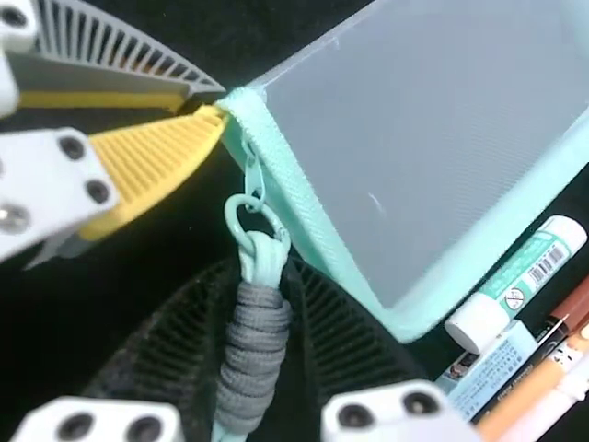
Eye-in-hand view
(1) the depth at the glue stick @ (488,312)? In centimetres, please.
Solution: around 18.5 centimetres
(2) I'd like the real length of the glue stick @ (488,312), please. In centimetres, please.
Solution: around 8.3 centimetres
